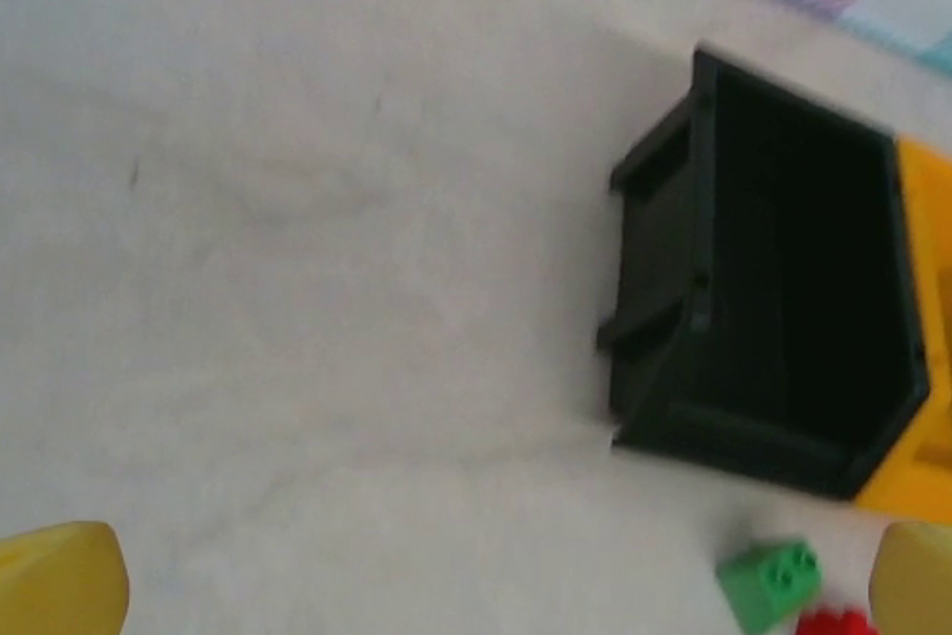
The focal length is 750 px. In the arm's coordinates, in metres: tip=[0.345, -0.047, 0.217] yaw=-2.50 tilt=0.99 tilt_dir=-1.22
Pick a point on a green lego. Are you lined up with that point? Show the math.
Green lego: pixel (772, 578)
Going straight down, the gripper lands at: (266, 630)
Gap right in the image ≈ 0.193 m
Gap up in the image ≈ 0.019 m
Image right, in the arm's axes = (cos(yaw), sin(yaw)) = (cos(-2.50), sin(-2.50)) = (-0.801, -0.598)
Image up, in the arm's axes = (-sin(yaw), cos(yaw)) = (0.598, -0.801)
Move = gap right × image right + gap up × image up = 0.193 × (-0.801, -0.598) + 0.019 × (0.598, -0.801) = (-0.143, -0.131) m
New position = tip + move = (0.345, -0.047) + (-0.143, -0.131) = (0.202, -0.178) m
Distance to move = √((-0.143)² + (-0.131)²) = 0.194 m
Lined up (within 0.02 m)? 0.194 ≥ 0.02, so no
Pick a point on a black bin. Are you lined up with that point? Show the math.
Black bin: pixel (762, 345)
Going straight down, the gripper lands at: (266, 630)
Gap right in the image ≈ 0.235 m
Gap up in the image ≈ 0.137 m
Image right, in the arm's axes = (cos(yaw), sin(yaw)) = (cos(-2.50), sin(-2.50)) = (-0.801, -0.598)
Image up, in the arm's axes = (-sin(yaw), cos(yaw)) = (0.598, -0.801)
Move = gap right × image right + gap up × image up = 0.235 × (-0.801, -0.598) + 0.137 × (0.598, -0.801) = (-0.106, -0.250) m
New position = tip + move = (0.345, -0.047) + (-0.106, -0.250) = (0.239, -0.297) m
Distance to move = √((-0.106)² + (-0.250)²) = 0.272 m
Lined up (within 0.02 m)? 0.272 ≥ 0.02, so no
